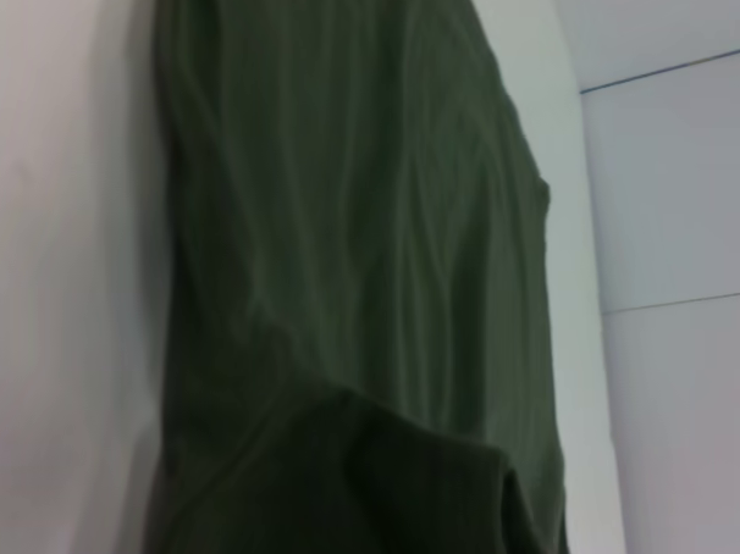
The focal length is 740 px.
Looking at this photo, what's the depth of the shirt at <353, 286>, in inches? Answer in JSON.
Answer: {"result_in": 11}
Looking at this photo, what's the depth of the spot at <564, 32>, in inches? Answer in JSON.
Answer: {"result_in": 43}
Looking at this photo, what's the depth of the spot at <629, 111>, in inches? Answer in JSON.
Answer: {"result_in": 44}
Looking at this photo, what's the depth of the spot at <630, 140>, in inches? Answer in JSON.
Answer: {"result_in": 44}
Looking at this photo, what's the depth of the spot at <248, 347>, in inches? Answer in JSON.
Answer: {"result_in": 7}
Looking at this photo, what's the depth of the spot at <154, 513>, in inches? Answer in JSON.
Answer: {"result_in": 7}
